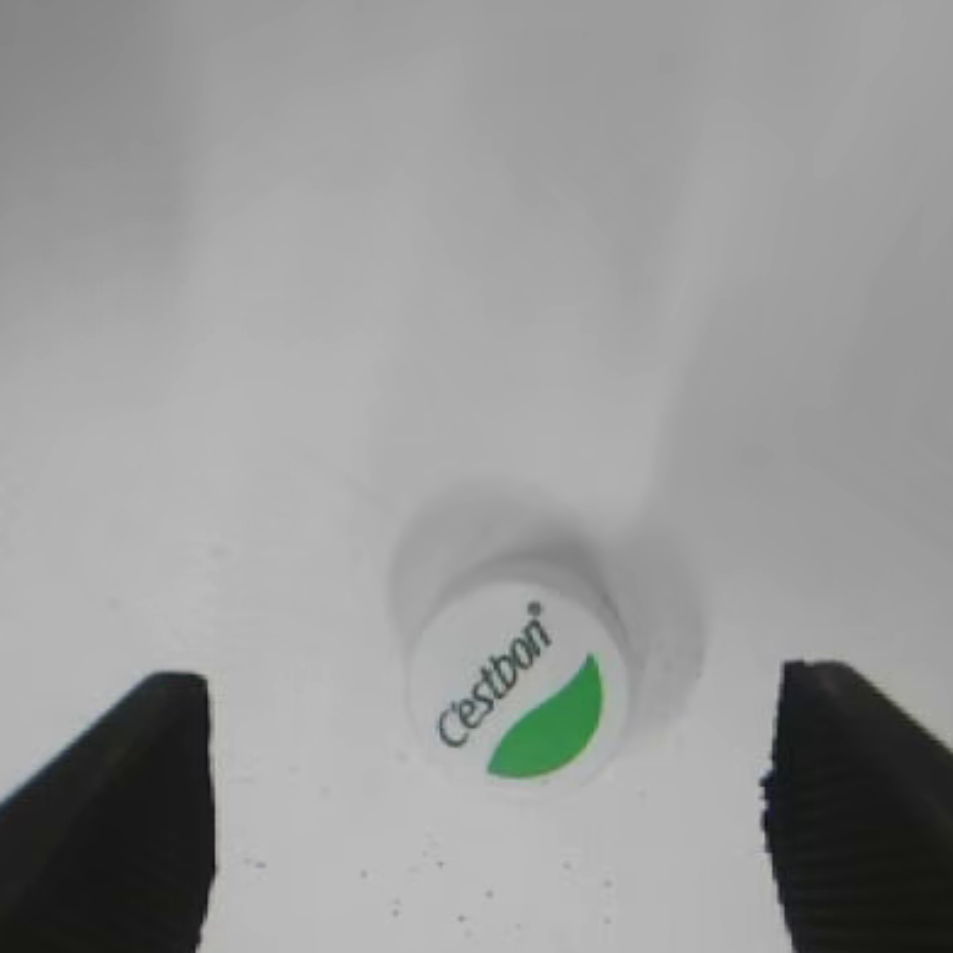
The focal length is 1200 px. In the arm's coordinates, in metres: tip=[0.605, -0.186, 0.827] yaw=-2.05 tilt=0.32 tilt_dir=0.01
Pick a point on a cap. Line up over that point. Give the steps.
Cap: pixel (521, 678)
Going straight down, the gripper lands at: (529, 672)
Offset right in the image ≈ -0.001 m
Offset up in the image ≈ 0.000 m
Image right, in the arm's axes = (cos(yaw), sin(yaw)) = (cos(-2.05), sin(-2.05)) = (-0.461, -0.887)
Image up, in the arm's axes = (-sin(yaw), cos(yaw)) = (0.887, -0.461)
Move = offset right × image right + offset up × image up = -0.001 × (-0.461, -0.887) + 0.000 × (0.887, -0.461) = (0.000, 0.001) m
New position = tip + move = (0.605, -0.186) + (0.000, 0.001) = (0.605, -0.185) m
Distance to move = √(0.000² + 0.001²) = 0.001 m
Lined up before the move (within 0.02 m)? 0.001 < 0.02, so yes
